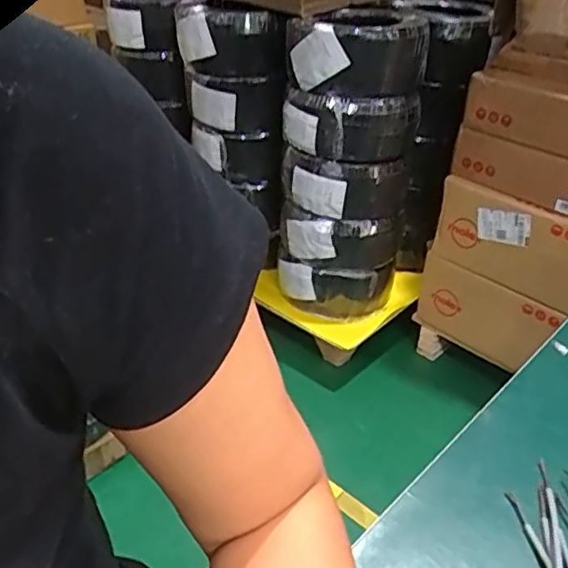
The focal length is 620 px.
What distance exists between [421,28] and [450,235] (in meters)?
0.533

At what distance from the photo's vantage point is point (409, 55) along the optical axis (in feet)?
5.120

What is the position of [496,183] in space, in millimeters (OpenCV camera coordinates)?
(533, -251, 1548)

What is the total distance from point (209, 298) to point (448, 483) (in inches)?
11.68

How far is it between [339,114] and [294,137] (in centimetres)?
15.5

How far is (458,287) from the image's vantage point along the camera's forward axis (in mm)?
1661

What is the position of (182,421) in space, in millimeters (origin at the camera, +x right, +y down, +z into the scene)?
(-44, 59, 270)

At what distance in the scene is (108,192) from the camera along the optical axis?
205mm

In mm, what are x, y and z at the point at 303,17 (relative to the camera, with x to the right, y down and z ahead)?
(49, -665, 1541)

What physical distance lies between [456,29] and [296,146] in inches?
23.32

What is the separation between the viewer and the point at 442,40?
1.719 meters

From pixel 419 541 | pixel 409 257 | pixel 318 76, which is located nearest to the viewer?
pixel 419 541

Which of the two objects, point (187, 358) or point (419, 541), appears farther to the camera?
point (419, 541)

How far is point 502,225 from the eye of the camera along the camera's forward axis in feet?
4.950

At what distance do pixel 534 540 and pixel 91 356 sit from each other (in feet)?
1.102

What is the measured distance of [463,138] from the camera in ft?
5.353

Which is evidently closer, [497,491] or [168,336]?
[168,336]

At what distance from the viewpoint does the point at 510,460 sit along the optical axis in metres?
0.480

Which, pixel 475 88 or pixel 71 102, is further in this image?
pixel 475 88

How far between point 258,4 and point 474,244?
0.848 m

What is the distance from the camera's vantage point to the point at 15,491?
0.206 metres

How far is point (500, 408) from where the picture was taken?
51.4 centimetres

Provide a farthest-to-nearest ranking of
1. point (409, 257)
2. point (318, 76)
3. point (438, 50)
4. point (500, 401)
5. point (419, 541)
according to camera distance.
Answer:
point (409, 257) → point (438, 50) → point (318, 76) → point (500, 401) → point (419, 541)
